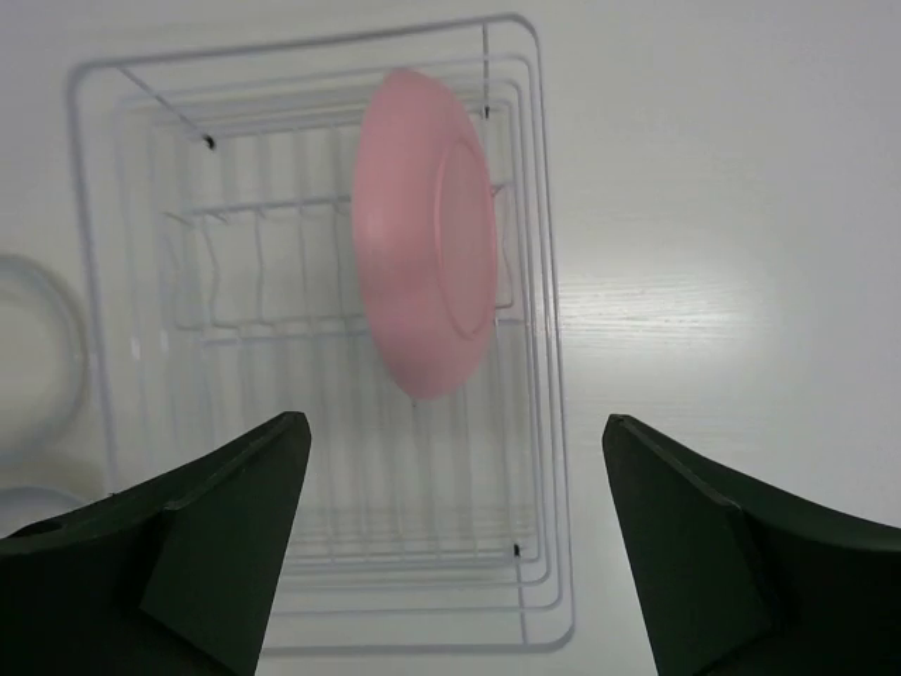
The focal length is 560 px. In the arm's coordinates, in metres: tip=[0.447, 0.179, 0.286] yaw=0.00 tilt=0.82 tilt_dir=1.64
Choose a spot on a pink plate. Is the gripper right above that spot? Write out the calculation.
Pink plate: pixel (424, 204)
Spot straight below the gripper: (484, 358)
Gap right in the image ≈ -0.023 m
Gap up in the image ≈ 0.086 m
Image right, in the arm's axes = (cos(yaw), sin(yaw)) = (cos(0.00), sin(0.00)) = (1.000, 0.000)
Image up, in the arm's axes = (-sin(yaw), cos(yaw)) = (0.000, 1.000)
Move = gap right × image right + gap up × image up = -0.023 × (1.000, 0.000) + 0.086 × (0.000, 1.000) = (-0.023, 0.086) m
Goal = tip + move = (0.447, 0.179) + (-0.023, 0.086) = (0.424, 0.265) m
Distance to move = √((-0.023)² + 0.086²) = 0.089 m
Lined up (within 0.02 m)? 0.089 ≥ 0.02, so no
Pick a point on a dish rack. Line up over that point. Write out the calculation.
Dish rack: pixel (214, 154)
Spot straight below the gripper: (484, 358)
Gap right in the image ≈ -0.224 m
Gap up in the image ≈ 0.173 m
Image right, in the arm's axes = (cos(yaw), sin(yaw)) = (cos(0.00), sin(0.00)) = (1.000, 0.000)
Image up, in the arm's axes = (-sin(yaw), cos(yaw)) = (0.000, 1.000)
Move = gap right × image right + gap up × image up = -0.224 × (1.000, 0.000) + 0.173 × (0.000, 1.000) = (-0.224, 0.173) m
Goal = tip + move = (0.447, 0.179) + (-0.224, 0.173) = (0.223, 0.352) m
Distance to move = √((-0.224)² + 0.173²) = 0.283 m
Lined up to begin with (within 0.02 m)? 0.283 ≥ 0.02, so no
